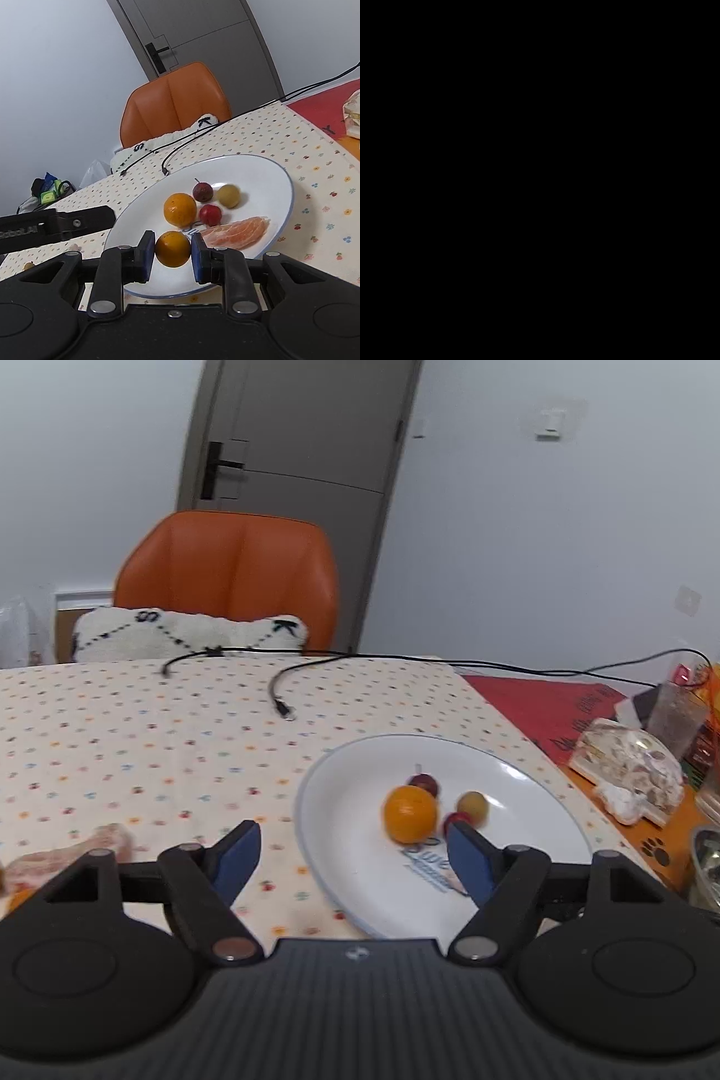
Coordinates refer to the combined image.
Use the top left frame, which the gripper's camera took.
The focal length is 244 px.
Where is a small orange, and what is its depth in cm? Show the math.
Pixel: (173, 248)
Edge pixels: (173, 230), (173, 267)
Size in pixels = 267 - 230 = 37 px
Physical size ~ 2.0 cm
Depth = focal length * physical size / size in pixels = 244 * 2.0 / 37 = 13.2 cm
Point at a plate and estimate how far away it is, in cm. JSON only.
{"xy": [271, 173], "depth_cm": 23.6}
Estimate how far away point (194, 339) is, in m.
0.046
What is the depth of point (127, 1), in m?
1.328
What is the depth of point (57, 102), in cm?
166.6
